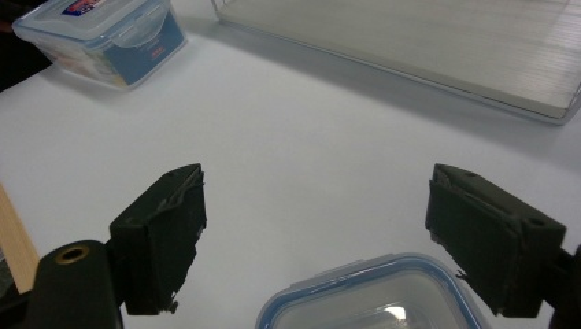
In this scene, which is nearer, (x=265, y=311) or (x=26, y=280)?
(x=265, y=311)

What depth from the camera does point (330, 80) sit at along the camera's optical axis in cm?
29.6

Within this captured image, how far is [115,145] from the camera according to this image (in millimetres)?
301

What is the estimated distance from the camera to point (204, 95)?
321 mm

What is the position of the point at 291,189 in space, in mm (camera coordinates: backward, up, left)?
(-232, -20, -1)

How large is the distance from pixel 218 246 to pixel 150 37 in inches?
10.18

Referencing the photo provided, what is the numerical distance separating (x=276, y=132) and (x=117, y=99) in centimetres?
21.1

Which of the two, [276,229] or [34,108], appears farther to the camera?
[34,108]

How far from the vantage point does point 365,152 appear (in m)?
0.238

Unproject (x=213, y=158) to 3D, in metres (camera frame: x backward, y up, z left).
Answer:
(-0.266, 0.005, 0.069)

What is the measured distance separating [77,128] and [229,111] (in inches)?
7.08

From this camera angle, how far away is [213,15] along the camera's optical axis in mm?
423

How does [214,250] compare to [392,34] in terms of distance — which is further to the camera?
[392,34]

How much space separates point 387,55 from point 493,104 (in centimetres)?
9.9

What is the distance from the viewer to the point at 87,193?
10.65 inches

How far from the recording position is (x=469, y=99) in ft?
0.813

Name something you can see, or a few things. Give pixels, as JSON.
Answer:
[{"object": "small lidded container", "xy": [373, 299]}]

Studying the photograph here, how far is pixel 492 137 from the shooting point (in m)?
0.223
